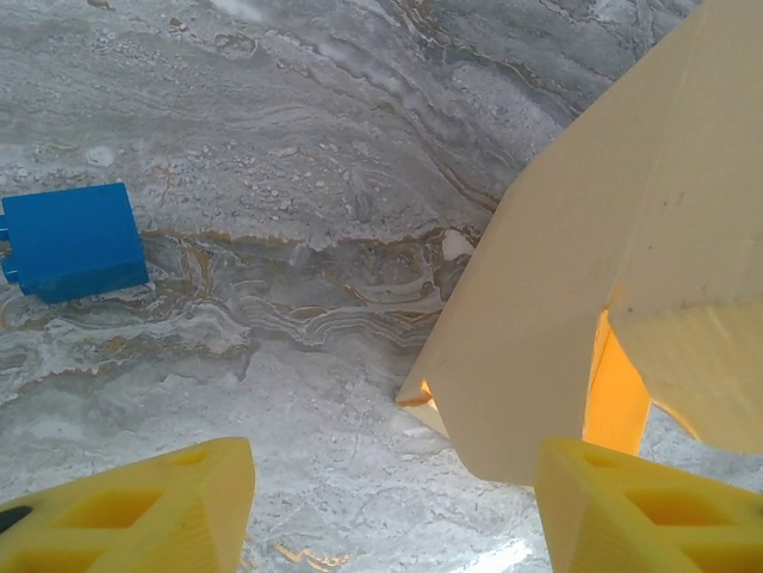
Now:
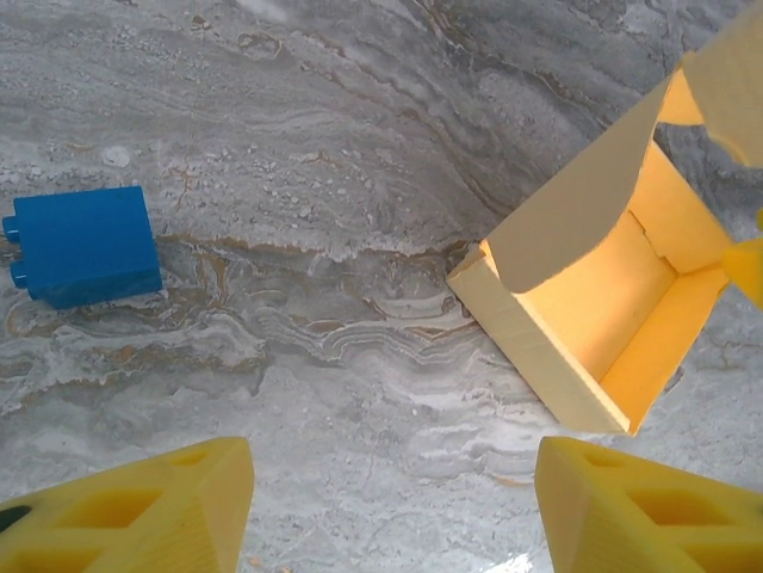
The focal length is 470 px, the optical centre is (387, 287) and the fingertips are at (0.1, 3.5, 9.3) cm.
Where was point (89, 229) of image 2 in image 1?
[76, 225]
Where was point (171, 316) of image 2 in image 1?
[158, 308]
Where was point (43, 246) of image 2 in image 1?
[32, 243]
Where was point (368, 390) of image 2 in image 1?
[352, 373]
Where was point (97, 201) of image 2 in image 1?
[82, 199]
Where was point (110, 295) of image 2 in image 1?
[99, 289]
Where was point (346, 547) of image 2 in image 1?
[334, 521]
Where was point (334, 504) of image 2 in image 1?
[321, 480]
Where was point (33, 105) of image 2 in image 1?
[17, 109]
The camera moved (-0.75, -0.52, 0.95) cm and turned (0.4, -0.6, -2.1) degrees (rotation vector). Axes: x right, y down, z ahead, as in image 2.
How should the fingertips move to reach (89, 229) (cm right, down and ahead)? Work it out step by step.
Match in image 1: (76, 225)
Lens distortion: small
With the camera's turn undone = (76, 225) rotated by (-0.4, 0.6, 2.1) degrees = (86, 218)
Disparity in y = 218 - 229 = -11 px
Pixels from centre = 218 - 287 = -69 px
Depth = (focal length × move down - pixels from centre × move ahead) / disparity = (470 × (-0.52) - (-69) × 0.95) / (-11) = (-244.4 - (-65.55)) / (-11) = -178.85 / (-11) = 16.3 cm
Right of the camera = (x - centre x) × depth / focal length = (89 - 387) × 16.3 / 470 = -10.3 cm
Down from the camera = (y - centre y) × depth / focal length = (229 - 287) × 16.3 / 470 = -2.0 cm
Offset = (right, down, depth) - fingertips = (-10.3, -2.0, 16.3) - (0.1, 3.5, 9.3) = (-10.4, -5.5, 7.0) cm
Would closing now pinch that exact spot? no
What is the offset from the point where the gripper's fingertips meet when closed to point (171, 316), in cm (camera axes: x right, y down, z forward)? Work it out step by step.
Match in image 1: (158, 308)
Lens distortion: small
With the camera's turn undone = (158, 308) rotated by (-0.4, 0.6, 2.1) degrees = (163, 303)
Disparity in y = 303 - 316 = -13 px
Pixels from centre = 303 - 287 = 16 px
Depth = (focal length × move down - pixels from centre × move ahead) / disparity = (470 × (-0.52) - 16 × 0.95) / (-13) = (-244.4 - 15.2) / (-13) = -259.6 / (-13) = 20.0 cm
Right of the camera = (x - centre x) × depth / focal length = (171 - 387) × 20.0 / 470 = -9.2 cm
Down from the camera = (y - centre y) × depth / focal length = (316 - 287) × 20.0 / 470 = 1.2 cm
Offset = (right, down, depth) - fingertips = (-9.2, 1.2, 20.0) - (0.1, 3.5, 9.3) = (-9.3, -2.3, 10.7) cm
Would closing now pinch that exact spot? no
